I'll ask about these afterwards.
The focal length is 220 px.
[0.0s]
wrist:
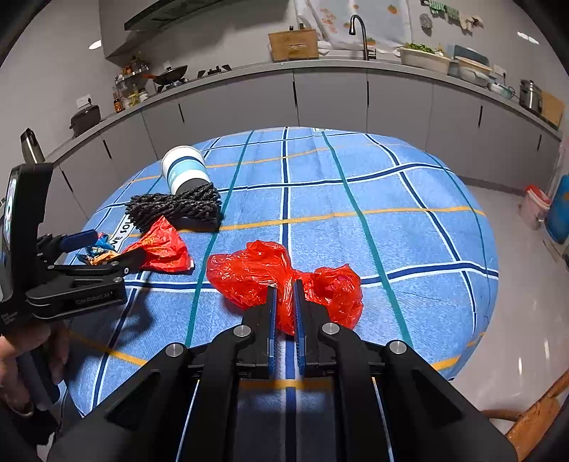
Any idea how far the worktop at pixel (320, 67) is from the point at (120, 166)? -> about 59.2 in
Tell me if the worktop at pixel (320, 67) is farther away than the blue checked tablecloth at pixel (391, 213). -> yes
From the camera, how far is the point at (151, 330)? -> about 5.9 in
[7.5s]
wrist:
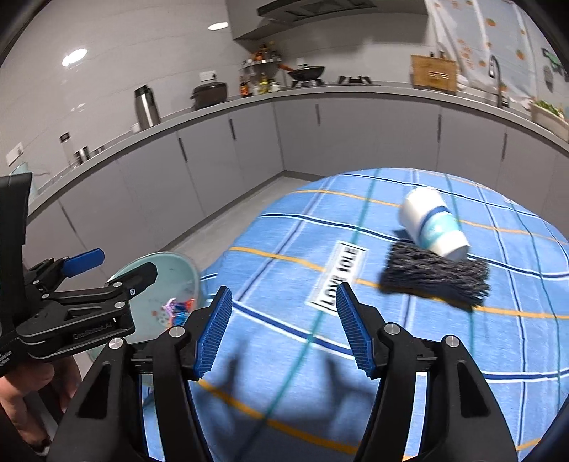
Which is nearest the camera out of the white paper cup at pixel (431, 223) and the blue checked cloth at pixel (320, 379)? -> the blue checked cloth
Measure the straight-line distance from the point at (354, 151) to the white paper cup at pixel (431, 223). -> about 52.8 in
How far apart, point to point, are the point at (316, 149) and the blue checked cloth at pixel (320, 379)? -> about 63.9 in
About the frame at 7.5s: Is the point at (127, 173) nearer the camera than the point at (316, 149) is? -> yes
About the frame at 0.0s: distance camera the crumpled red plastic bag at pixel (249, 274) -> about 5.1 in
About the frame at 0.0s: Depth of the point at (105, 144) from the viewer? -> about 41.7 in
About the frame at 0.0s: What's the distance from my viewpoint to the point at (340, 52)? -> about 48.7 in
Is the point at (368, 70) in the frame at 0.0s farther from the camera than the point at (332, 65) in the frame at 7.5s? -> no
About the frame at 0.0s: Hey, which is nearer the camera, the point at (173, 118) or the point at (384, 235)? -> the point at (384, 235)
